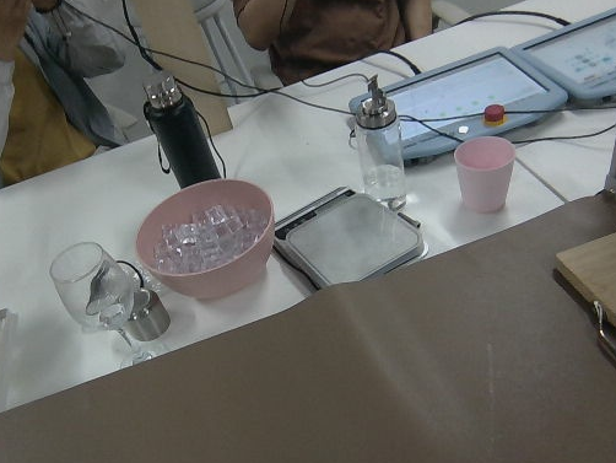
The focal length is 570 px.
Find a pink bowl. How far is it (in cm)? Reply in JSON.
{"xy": [223, 280], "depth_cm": 70.3}
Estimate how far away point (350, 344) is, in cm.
55.8
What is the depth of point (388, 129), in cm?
73.8
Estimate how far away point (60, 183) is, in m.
1.148
